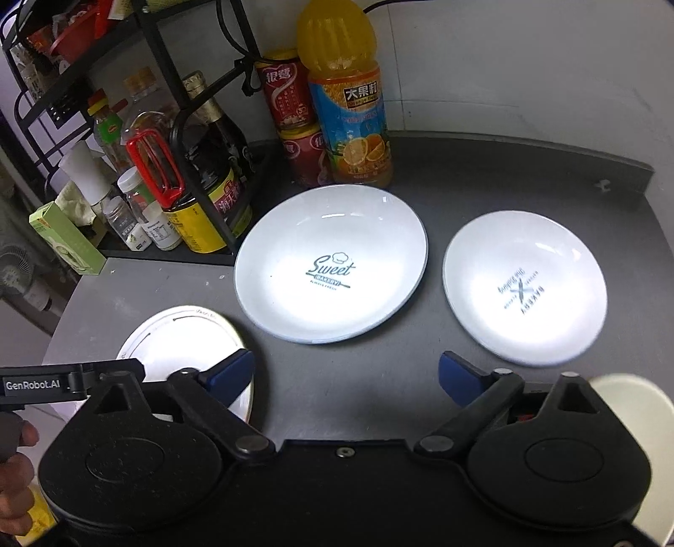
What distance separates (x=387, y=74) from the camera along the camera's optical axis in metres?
0.333

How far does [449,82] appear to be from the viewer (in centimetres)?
32.1

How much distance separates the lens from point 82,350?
1.163ft

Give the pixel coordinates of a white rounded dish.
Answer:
(632, 404)

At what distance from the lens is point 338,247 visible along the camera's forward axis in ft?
1.157

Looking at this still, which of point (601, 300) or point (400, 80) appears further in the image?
point (400, 80)

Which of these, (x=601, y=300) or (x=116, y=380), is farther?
(x=601, y=300)

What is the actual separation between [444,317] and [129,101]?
0.549m

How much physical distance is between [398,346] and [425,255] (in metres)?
0.087

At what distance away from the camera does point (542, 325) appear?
251 mm

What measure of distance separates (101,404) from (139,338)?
30.3 centimetres

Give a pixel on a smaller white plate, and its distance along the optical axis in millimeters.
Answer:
(522, 286), 279 millimeters

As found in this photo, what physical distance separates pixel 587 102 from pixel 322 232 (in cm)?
39.8

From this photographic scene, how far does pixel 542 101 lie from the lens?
296 millimetres

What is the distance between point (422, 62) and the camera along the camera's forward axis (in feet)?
1.010

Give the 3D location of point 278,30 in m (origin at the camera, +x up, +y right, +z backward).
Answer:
(0.309, -0.084, -0.294)

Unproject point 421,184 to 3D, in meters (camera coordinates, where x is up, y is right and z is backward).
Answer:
(0.126, 0.102, -0.398)

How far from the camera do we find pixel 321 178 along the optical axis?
41.5 cm

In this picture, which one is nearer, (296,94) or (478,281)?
(478,281)

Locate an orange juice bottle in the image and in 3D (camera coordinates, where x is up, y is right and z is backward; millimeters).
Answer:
(349, 105), at (180, 5, -291)
